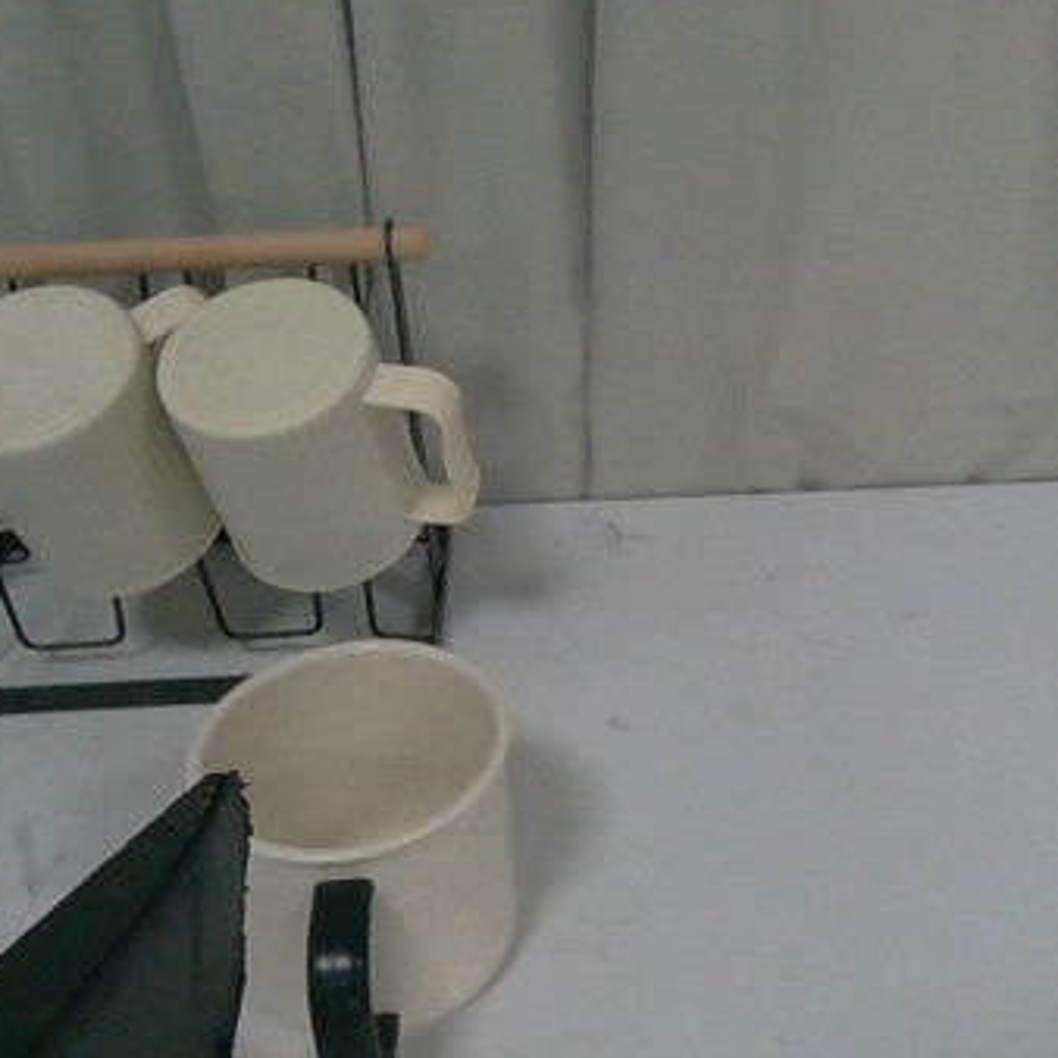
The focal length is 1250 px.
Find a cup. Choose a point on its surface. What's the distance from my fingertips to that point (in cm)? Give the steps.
Where the fingertips would meet: pixel (704, 780), depth ≈ 10.0 cm
Cup: pixel (364, 749), depth ≈ 43.2 cm
Ahead = object depth - fingertip depth = 43.2 - 10.0 = 33.2 cm
Right of the fingertips ≈ -9.2 cm
Down from the fingertips ≈ 6.4 cm
Total distance = √(ahead² + right² + down²) = √(33.2² + (-9.2)² + 6.4²) = 35.0 cm
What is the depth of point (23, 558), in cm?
59.4
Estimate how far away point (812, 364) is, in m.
0.602
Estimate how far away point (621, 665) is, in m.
0.536
